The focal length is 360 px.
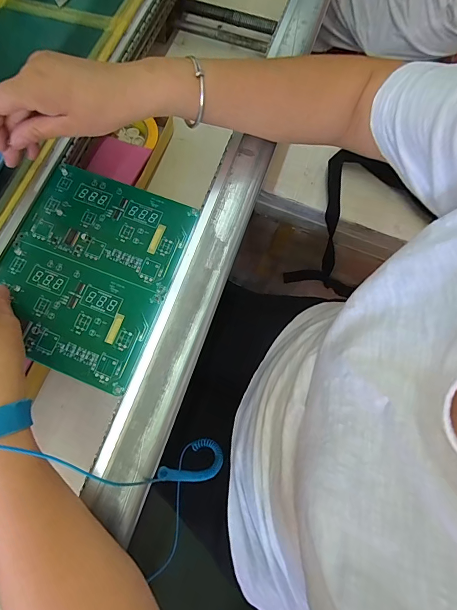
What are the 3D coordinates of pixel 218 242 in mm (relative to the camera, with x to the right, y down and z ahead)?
(-14, -65, 355)

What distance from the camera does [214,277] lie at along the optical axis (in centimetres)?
34.5

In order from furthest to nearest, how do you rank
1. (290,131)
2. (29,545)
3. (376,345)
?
(290,131) > (376,345) > (29,545)

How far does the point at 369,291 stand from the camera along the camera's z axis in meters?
0.331

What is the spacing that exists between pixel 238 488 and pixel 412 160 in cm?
38.2

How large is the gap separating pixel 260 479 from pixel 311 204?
0.439 m

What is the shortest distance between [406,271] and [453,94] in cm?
13.3

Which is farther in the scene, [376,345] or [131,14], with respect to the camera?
[131,14]

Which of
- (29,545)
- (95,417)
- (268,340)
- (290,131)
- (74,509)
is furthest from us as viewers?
(268,340)

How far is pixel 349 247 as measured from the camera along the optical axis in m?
0.704

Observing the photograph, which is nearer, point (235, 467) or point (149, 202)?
point (149, 202)

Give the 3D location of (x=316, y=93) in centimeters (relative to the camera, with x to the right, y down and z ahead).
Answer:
(7.9, -19.8, 32.8)

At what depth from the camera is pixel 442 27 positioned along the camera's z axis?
2.529 ft

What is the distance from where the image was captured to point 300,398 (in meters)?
0.357

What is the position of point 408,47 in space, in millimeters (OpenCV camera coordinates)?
(397, -583, 812)

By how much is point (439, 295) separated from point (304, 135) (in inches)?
8.07

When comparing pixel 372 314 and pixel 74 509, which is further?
pixel 372 314

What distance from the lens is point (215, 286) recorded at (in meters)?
0.342

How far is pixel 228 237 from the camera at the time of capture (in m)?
0.357

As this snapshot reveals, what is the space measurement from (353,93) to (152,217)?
0.734 feet

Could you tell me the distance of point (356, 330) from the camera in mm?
326

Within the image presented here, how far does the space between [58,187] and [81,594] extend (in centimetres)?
35.4

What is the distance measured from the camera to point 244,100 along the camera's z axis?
0.320 m
